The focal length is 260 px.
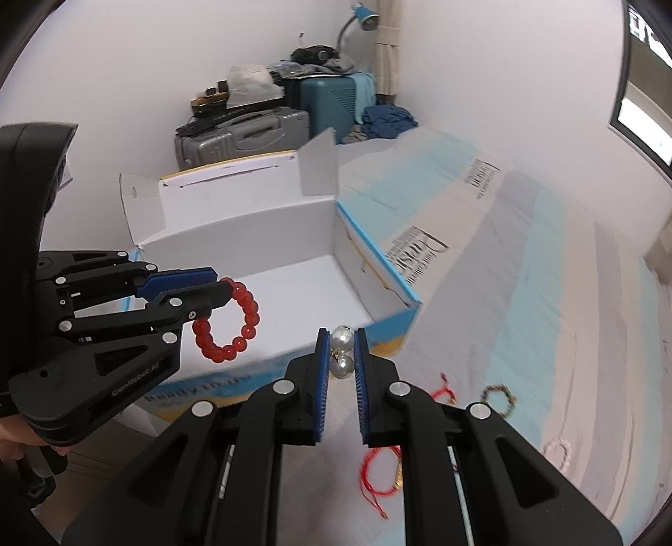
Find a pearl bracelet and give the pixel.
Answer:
(342, 356)

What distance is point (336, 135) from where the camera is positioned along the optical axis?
0.938 metres

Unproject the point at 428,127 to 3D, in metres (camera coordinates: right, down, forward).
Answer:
(0.405, -0.649, 0.982)

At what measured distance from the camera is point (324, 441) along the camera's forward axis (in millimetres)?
265

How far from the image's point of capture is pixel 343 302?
410mm

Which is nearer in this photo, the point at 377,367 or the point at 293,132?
the point at 377,367

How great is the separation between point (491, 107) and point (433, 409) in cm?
117.2

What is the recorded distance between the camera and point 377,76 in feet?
2.885

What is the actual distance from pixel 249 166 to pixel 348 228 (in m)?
0.319

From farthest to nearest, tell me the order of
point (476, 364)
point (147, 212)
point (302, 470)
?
point (147, 212) > point (476, 364) > point (302, 470)

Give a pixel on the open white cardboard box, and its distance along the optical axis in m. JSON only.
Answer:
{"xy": [251, 234], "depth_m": 0.390}

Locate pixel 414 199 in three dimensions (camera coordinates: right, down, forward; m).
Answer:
(0.212, -0.198, 0.663)

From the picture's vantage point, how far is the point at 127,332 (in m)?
0.088

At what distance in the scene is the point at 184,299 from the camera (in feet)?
0.414

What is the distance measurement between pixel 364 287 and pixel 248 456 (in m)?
0.346

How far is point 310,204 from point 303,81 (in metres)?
0.701

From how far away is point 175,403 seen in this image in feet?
0.720

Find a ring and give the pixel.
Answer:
(229, 323)

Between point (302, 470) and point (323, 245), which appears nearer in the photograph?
point (302, 470)

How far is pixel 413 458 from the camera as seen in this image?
0.156ft
